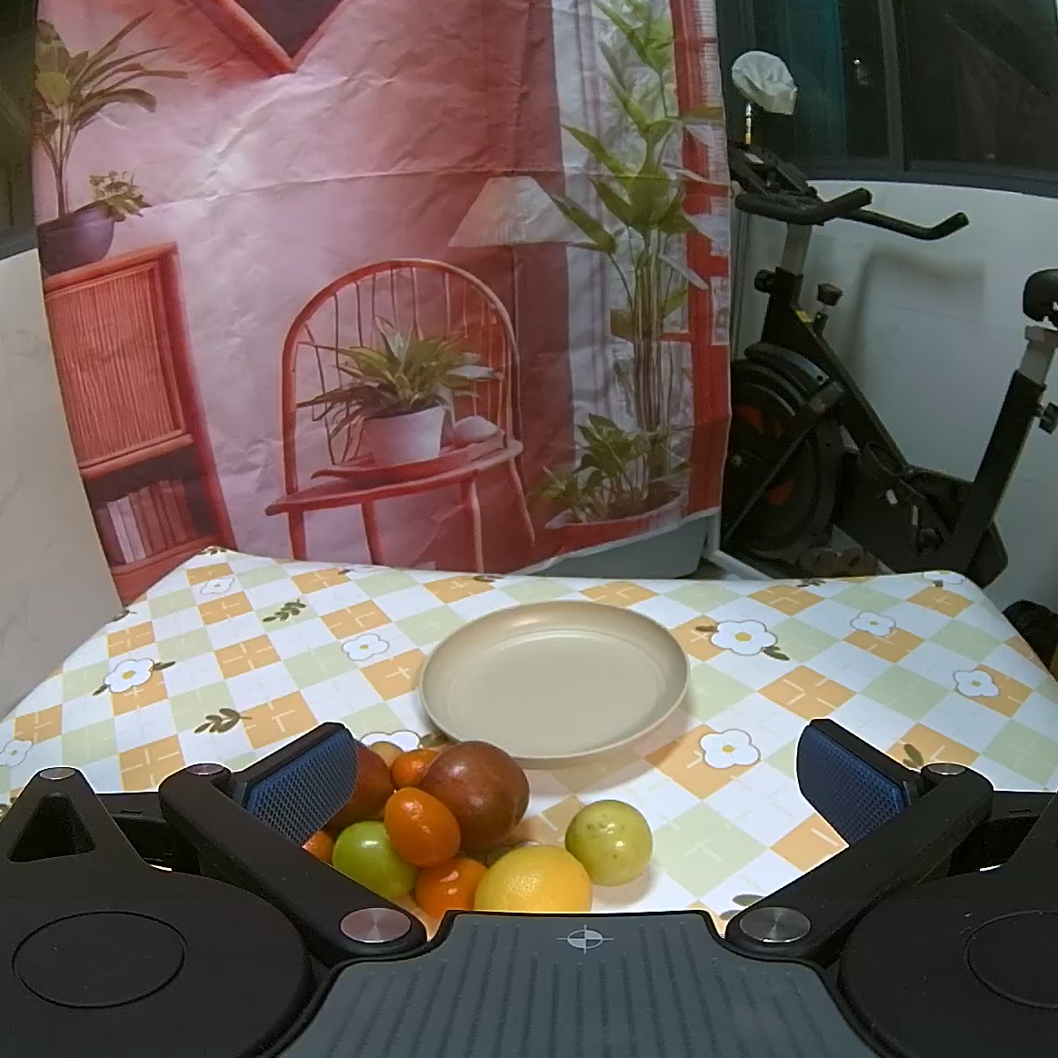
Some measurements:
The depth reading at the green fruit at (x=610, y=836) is 33 cm.
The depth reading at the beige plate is 52 cm.
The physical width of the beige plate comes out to 20 cm.
